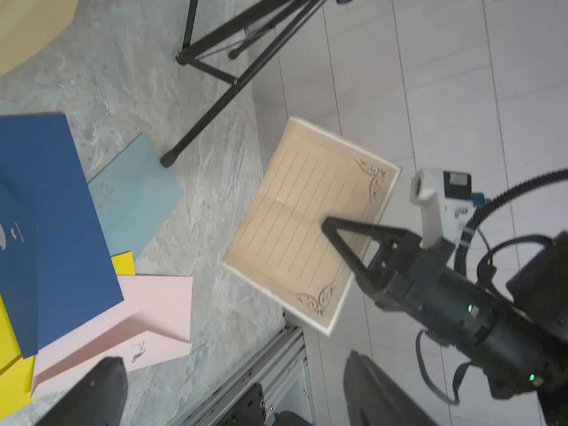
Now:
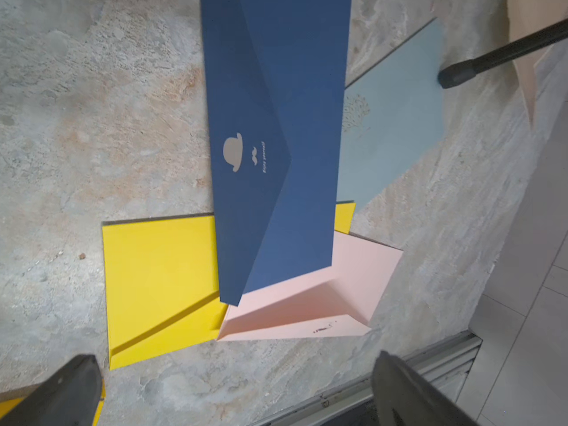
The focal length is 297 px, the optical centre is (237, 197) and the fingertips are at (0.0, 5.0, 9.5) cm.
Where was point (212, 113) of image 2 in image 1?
out of view
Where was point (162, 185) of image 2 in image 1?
out of view
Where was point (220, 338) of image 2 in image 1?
[33, 395]
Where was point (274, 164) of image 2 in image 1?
[28, 233]
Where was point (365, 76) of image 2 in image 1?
[103, 172]
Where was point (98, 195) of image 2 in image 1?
out of view
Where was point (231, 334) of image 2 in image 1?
[40, 385]
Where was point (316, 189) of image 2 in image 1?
[88, 248]
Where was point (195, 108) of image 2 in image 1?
out of view
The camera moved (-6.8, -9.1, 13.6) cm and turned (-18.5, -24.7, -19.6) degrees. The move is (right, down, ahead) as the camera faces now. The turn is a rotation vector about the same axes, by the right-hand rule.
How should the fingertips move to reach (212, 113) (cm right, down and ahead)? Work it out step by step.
In image 1: out of view, so can't triangulate
Depth ≈ 18.8 cm
Right of the camera ≈ -1.6 cm
Down from the camera ≈ -5.0 cm
From the fingertips = (right, down, depth) - fingertips = (-1.6, -5.0, 18.8) - (0.0, 5.0, 9.5) = (-1.6, -10.0, 9.3) cm
Would the fingertips close on that exact spot? no
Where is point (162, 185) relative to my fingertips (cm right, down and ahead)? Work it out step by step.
In image 1: out of view, so can't triangulate
Depth ≈ 19.3 cm
Right of the camera = (x - centre x) · depth / focal length = (162 - 237) · 19.3 / 297 = -4.9 cm
Down from the camera = (y - centre y) · depth / focal length = (185 - 197) · 19.3 / 297 = -0.8 cm
From the fingertips = (right, down, depth) - fingertips = (-4.9, -0.8, 19.3) - (0.0, 5.0, 9.5) = (-4.9, -5.8, 9.8) cm
Would the fingertips close on that exact spot? no
